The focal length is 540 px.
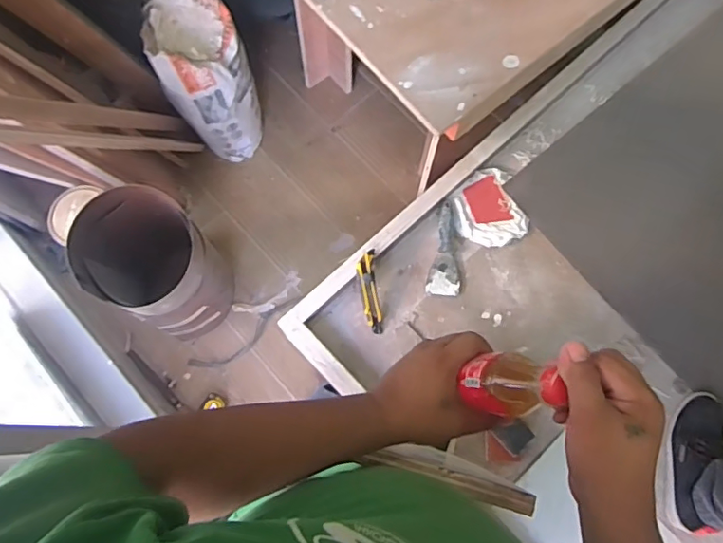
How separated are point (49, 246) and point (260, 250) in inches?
22.87

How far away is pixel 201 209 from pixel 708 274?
53.87 inches

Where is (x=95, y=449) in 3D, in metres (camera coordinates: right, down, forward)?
(-0.179, 0.120, 0.362)

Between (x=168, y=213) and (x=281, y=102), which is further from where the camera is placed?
(x=281, y=102)

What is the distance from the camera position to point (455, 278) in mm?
1145

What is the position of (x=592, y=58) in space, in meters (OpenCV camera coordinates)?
(0.559, -0.514, 1.317)

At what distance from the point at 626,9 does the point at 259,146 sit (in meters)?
1.029

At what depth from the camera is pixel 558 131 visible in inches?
49.03

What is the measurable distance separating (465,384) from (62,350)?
1.248 m

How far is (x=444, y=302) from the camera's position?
1.136 m

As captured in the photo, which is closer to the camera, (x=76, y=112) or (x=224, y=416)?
(x=224, y=416)

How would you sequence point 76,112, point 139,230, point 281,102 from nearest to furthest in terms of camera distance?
point 76,112 < point 139,230 < point 281,102

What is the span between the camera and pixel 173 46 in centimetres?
131.2

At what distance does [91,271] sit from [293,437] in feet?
2.896

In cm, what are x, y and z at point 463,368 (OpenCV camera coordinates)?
(9.2, 8.8, 48.2)

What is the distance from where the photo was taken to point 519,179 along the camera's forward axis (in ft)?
3.981

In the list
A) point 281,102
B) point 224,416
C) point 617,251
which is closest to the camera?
point 224,416

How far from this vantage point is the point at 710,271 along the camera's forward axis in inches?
53.11

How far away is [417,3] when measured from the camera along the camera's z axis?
1.134 meters

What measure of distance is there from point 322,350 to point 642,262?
911mm

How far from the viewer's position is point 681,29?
1.352m

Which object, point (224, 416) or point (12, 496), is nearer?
point (12, 496)

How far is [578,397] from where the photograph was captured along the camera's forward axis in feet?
1.270
